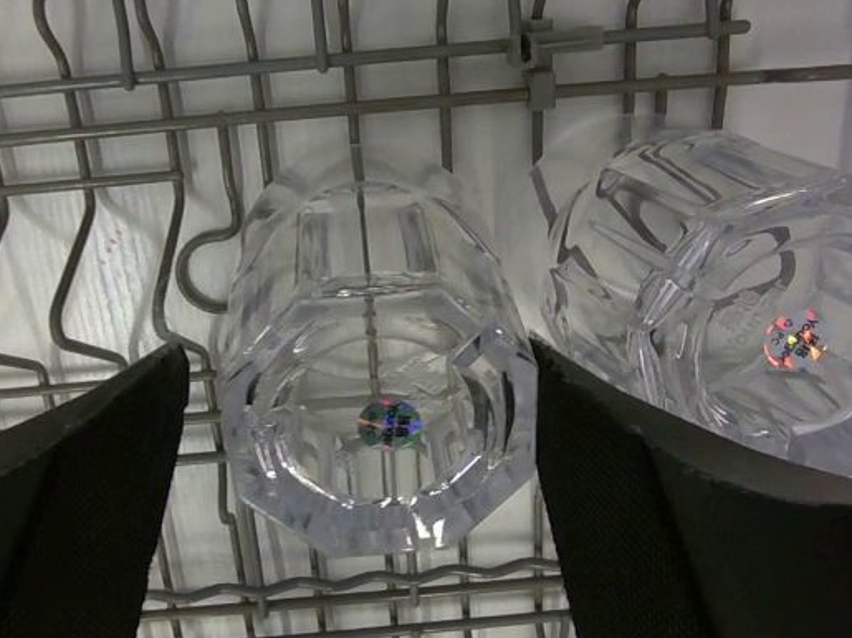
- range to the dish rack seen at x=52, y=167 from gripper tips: 12 cm
